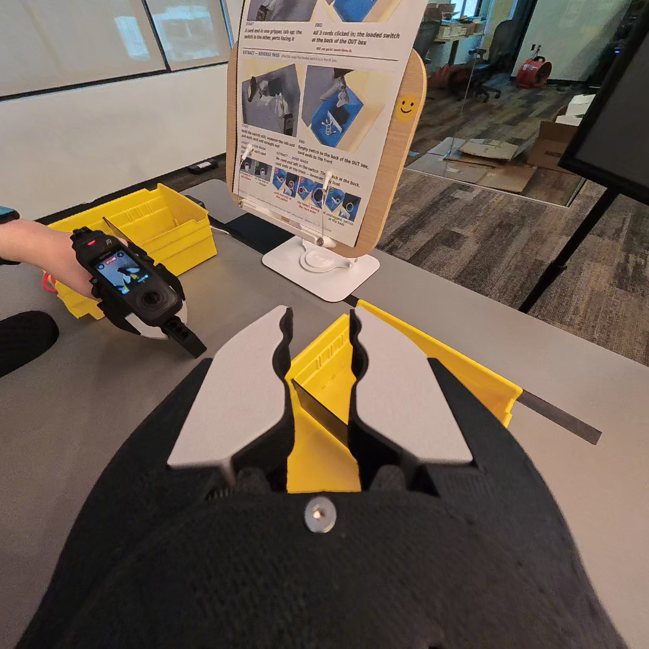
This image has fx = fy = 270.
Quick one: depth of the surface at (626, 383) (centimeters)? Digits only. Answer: 39.4
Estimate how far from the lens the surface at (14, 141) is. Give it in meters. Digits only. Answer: 1.924
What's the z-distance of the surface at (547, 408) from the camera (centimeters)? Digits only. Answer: 37.4
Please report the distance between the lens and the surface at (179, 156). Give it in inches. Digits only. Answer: 108.3
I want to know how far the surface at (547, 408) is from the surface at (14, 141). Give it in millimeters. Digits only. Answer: 3258
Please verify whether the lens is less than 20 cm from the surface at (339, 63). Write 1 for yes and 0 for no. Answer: 0
